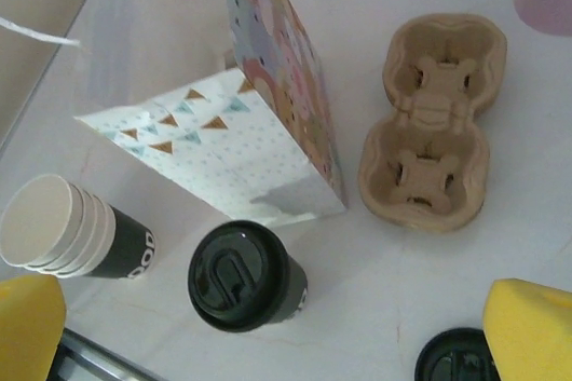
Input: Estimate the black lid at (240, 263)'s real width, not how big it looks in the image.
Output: Just about 8.2 centimetres.
